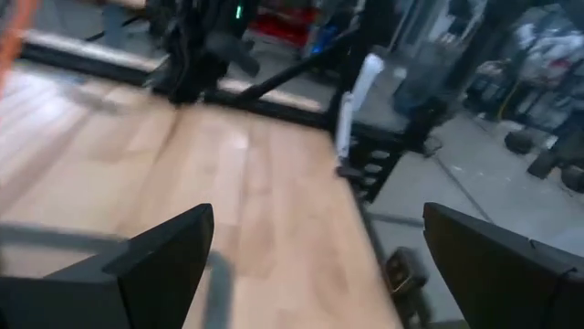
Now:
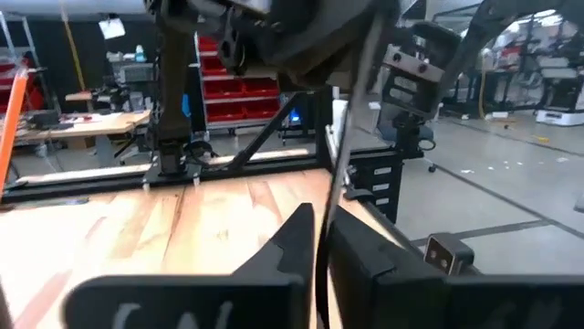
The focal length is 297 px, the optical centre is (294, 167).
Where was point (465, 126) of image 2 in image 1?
[477, 124]
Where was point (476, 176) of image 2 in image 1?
[463, 176]
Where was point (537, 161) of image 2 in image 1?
[524, 182]
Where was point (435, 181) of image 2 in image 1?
[425, 167]
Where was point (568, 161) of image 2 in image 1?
[550, 192]
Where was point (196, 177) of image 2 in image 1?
[201, 97]
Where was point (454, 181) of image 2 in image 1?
[442, 173]
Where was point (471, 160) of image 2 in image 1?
[466, 159]
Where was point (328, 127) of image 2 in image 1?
[347, 95]
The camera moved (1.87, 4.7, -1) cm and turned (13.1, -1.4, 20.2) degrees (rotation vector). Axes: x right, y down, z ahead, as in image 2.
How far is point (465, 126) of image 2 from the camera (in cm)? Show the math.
Same point in image 1: (477, 124)
Lens distortion: small
Corrected for the turn = (477, 124) rotated by (-13.1, 1.4, -20.2) degrees = (467, 130)
Parallax in y = 130 - 126 = 4 px, too small to triangulate
Depth: about 499.1 cm
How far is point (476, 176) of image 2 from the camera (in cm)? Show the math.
Same point in image 1: (463, 176)
Lens distortion: small
Corrected for the turn = (463, 176) rotated by (-13.1, 1.4, -20.2) degrees = (479, 182)
Parallax in y = 182 - 176 = 6 px, too small to triangulate
Depth: about 300.5 cm
